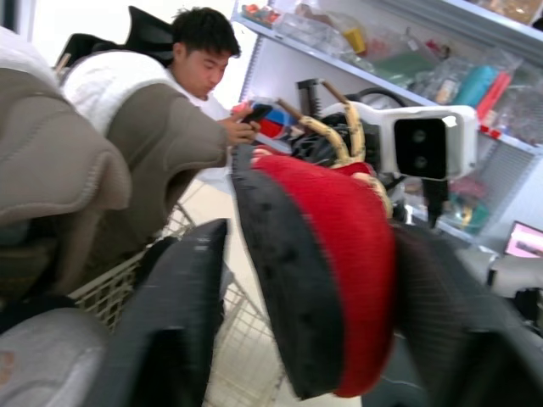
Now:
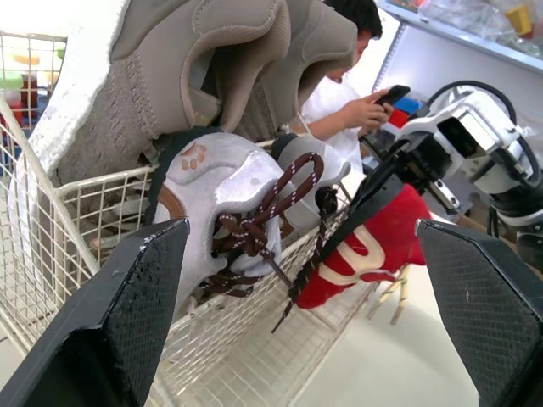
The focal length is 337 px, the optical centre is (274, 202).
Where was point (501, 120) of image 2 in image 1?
moved
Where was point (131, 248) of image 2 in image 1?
on the gripper
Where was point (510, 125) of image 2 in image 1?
moved
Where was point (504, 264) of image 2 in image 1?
on the gripper
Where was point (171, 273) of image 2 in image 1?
on the gripper
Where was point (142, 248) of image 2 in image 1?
on the gripper
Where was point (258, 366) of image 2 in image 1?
out of view
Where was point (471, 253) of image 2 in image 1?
on the gripper
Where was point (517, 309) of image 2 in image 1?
on the gripper
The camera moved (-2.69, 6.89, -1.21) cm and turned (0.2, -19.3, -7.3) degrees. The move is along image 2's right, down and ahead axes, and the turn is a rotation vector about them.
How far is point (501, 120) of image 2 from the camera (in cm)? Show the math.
Same point in image 1: it moved, so can't triangulate
Estimated depth ≈ 25.3 cm
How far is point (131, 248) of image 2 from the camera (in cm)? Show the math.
Same point in image 1: it moves with the camera, so can't triangulate
Estimated depth ≈ 7.3 cm
